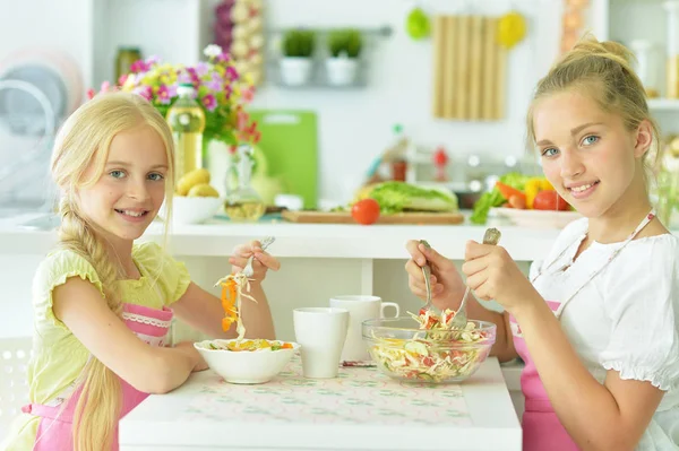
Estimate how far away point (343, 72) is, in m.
4.891
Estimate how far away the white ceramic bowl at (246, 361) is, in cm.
132.1
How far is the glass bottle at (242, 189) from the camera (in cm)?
239.3
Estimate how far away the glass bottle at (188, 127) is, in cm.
240.2
